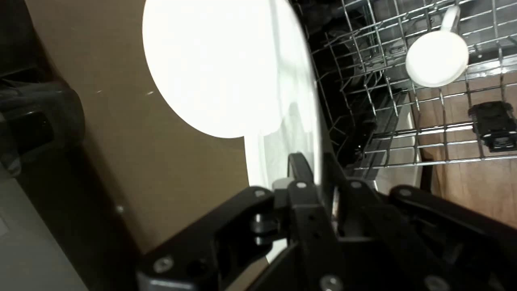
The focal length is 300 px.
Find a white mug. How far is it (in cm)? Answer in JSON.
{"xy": [437, 57], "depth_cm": 44.1}
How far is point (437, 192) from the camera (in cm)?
123.7
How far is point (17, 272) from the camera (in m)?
0.602
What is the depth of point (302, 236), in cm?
8.9
